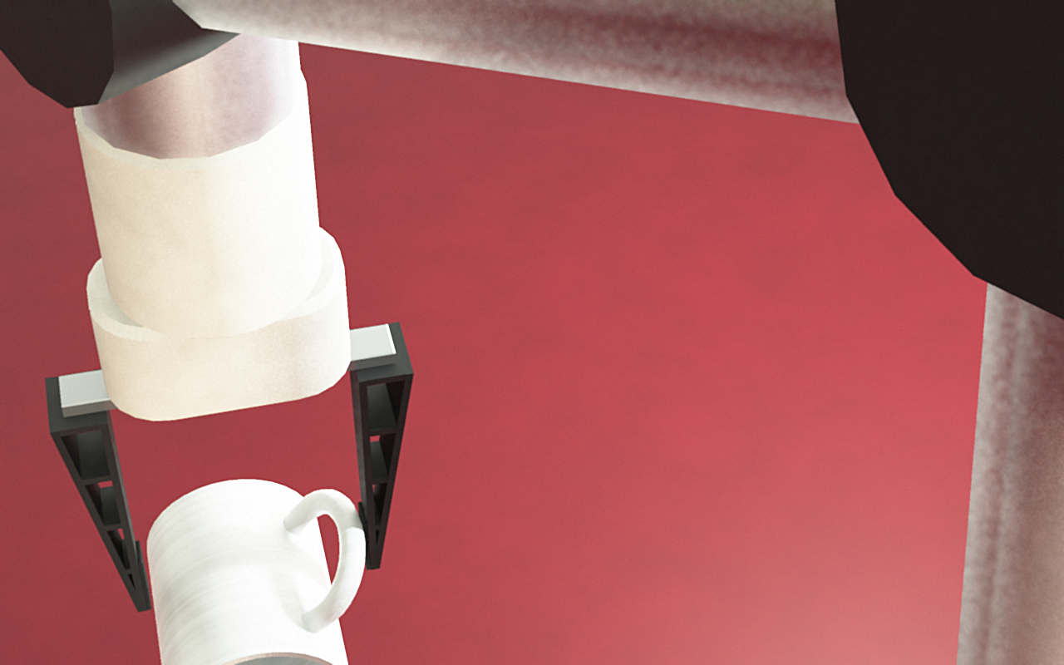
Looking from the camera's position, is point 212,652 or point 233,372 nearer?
point 233,372

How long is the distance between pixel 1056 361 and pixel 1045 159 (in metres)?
0.055

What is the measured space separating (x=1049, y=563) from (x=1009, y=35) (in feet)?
0.406

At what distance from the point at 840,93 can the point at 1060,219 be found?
0.064 meters

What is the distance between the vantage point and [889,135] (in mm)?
356

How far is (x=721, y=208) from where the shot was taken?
1630 mm

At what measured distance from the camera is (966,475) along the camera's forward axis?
1.353m

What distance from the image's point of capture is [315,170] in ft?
5.580

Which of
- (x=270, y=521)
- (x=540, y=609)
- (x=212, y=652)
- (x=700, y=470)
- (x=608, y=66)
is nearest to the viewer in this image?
(x=608, y=66)

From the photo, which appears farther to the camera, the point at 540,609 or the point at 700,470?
the point at 700,470

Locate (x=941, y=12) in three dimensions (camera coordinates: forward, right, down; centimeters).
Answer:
(33.4, 7.0, -5.5)

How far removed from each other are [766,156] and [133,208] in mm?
1127

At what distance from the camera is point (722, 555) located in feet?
4.260

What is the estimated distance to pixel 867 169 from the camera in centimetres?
166.9

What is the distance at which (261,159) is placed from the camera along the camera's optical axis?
2.015 feet

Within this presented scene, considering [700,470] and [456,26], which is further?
[700,470]

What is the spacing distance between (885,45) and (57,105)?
155.5 centimetres

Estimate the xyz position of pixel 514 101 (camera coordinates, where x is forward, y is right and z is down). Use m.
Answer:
(1.782, -0.016, -0.211)

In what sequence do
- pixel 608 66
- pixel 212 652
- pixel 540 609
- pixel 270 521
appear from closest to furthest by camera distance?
pixel 608 66 < pixel 212 652 < pixel 270 521 < pixel 540 609

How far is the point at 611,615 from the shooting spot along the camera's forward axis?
125.8cm

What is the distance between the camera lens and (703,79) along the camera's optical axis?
1.350 ft

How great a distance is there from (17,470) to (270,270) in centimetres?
81.0

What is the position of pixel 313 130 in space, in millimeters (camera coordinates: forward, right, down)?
(1755, -197, -182)
